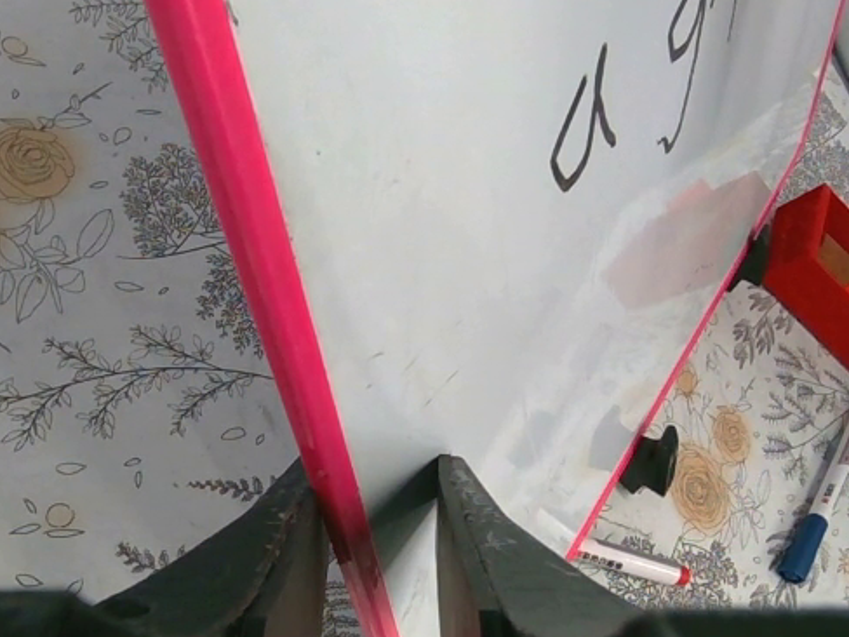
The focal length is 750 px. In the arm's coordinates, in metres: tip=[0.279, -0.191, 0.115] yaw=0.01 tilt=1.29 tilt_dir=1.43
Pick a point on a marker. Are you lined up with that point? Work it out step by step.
Marker: pixel (799, 557)
Going straight down, the gripper lands at: (379, 473)
Gap right in the image ≈ 0.282 m
Gap up in the image ≈ 0.015 m, ignoring height (the point only appears below the landing spot because of the viewpoint)
Image right, in the arm's axes = (cos(yaw), sin(yaw)) = (cos(0.01), sin(0.01)) = (1.000, 0.010)
Image up, in the arm's axes = (-sin(yaw), cos(yaw)) = (-0.010, 1.000)
Move = gap right × image right + gap up × image up = 0.282 × (1.000, 0.010) + 0.015 × (-0.010, 1.000) = (0.282, 0.018) m
Target = tip + move = (0.279, -0.191) + (0.282, 0.018) = (0.561, -0.173) m
Length of the move = √(0.282² + 0.018²) = 0.283 m
Lined up (within 0.02 m)? 0.283 ≥ 0.02, so no
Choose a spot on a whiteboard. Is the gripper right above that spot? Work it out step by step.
Whiteboard: pixel (526, 113)
Going straight down, the gripper lands at: (379, 473)
Gap right in the image ≈ 0.002 m
Gap up in the image ≈ 0.051 m
Image right, in the arm's axes = (cos(yaw), sin(yaw)) = (cos(0.01), sin(0.01)) = (1.000, 0.010)
Image up, in the arm's axes = (-sin(yaw), cos(yaw)) = (-0.010, 1.000)
Move = gap right × image right + gap up × image up = 0.002 × (1.000, 0.010) + 0.051 × (-0.010, 1.000) = (0.001, 0.051) m
Target = tip + move = (0.279, -0.191) + (0.001, 0.051) = (0.280, -0.140) m
Length of the move = √(0.001² + 0.051²) = 0.051 m
Lined up (within 0.02 m)? 0.051 ≥ 0.02, so no
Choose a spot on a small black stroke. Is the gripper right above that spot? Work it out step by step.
Small black stroke: pixel (599, 105)
Going straight down, the gripper lands at: (379, 473)
Gap right in the image ≈ 0.027 m
Gap up in the image ≈ 0.071 m
Image right, in the arm's axes = (cos(yaw), sin(yaw)) = (cos(0.01), sin(0.01)) = (1.000, 0.010)
Image up, in the arm's axes = (-sin(yaw), cos(yaw)) = (-0.010, 1.000)
Move = gap right × image right + gap up × image up = 0.027 × (1.000, 0.010) + 0.071 × (-0.010, 1.000) = (0.026, 0.071) m
Target = tip + move = (0.279, -0.191) + (0.026, 0.071) = (0.305, -0.120) m
Length of the move = √(0.026² + 0.071²) = 0.076 m
Lined up (within 0.02 m)? 0.076 ≥ 0.02, so no
